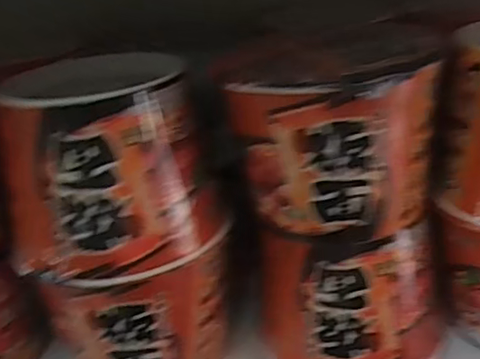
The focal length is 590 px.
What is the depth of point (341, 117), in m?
0.31
